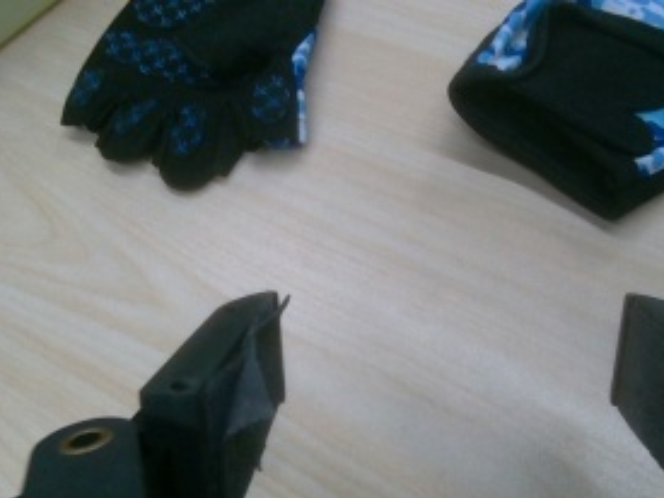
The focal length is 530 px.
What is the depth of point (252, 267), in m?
0.157
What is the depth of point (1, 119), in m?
0.198
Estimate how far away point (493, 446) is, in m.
0.127
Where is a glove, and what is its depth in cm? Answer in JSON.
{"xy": [184, 95], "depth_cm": 18.5}
